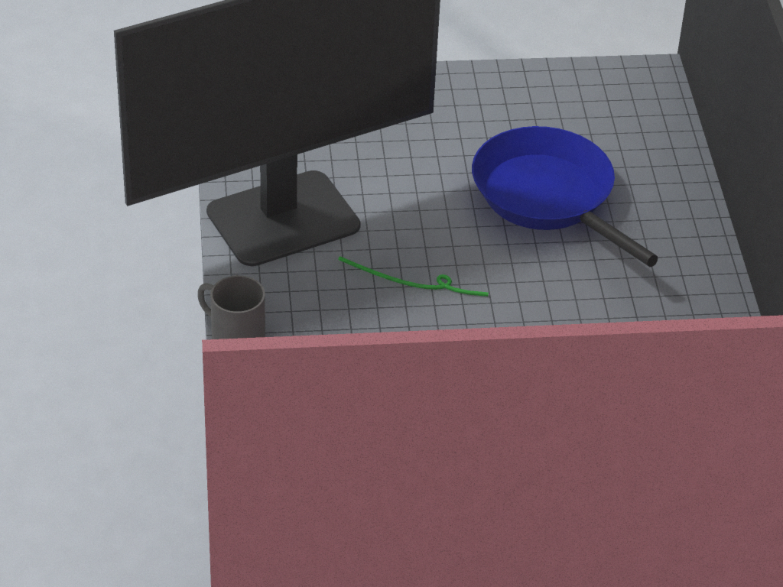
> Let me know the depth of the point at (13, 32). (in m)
5.19 m
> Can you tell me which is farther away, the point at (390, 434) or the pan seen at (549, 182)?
the pan seen at (549, 182)
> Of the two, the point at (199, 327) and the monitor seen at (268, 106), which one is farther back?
the point at (199, 327)
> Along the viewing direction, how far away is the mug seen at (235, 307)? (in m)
3.37 m
